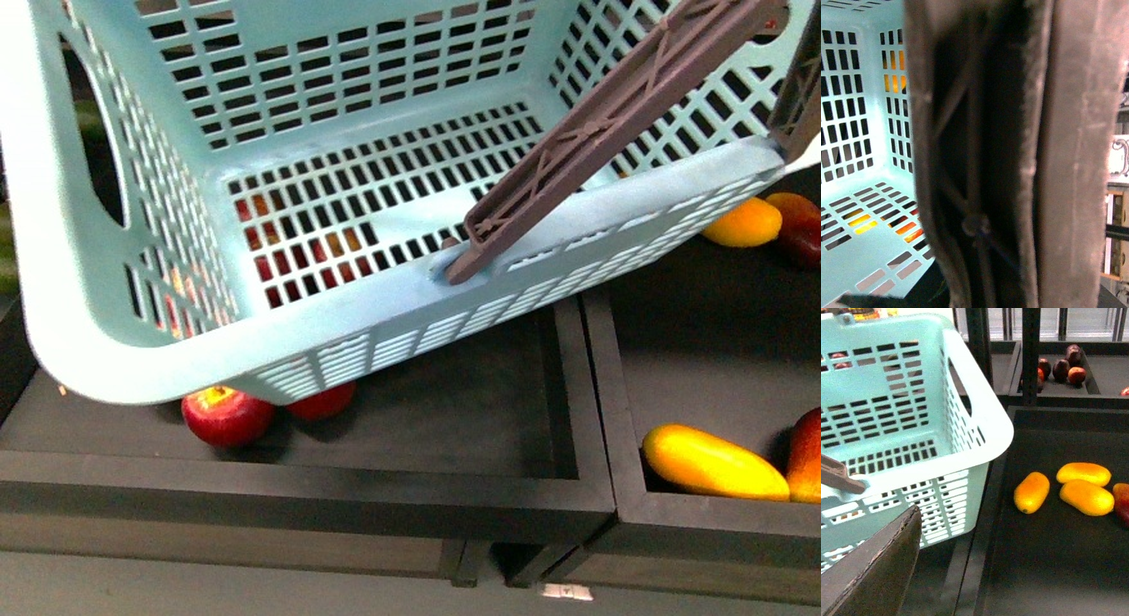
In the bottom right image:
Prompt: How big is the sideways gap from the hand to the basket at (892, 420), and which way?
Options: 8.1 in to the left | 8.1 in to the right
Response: 8.1 in to the left

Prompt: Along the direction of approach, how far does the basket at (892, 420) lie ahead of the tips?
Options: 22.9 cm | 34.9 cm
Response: 34.9 cm

